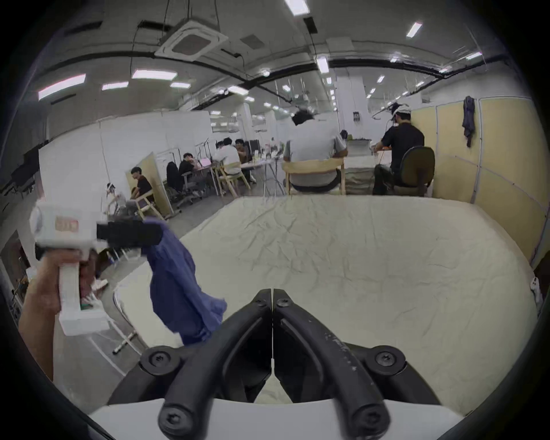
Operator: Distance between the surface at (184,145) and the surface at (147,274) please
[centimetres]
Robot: 536.3 centimetres or so.
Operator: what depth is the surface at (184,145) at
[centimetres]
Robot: About 451.9 centimetres from the camera.
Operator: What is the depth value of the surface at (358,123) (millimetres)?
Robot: 4801 millimetres from the camera.
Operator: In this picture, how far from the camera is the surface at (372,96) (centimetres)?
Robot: That's 429.0 centimetres.
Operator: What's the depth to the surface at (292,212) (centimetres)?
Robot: I'd estimate 92.9 centimetres.
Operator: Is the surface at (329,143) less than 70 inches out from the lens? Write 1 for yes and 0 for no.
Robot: 1
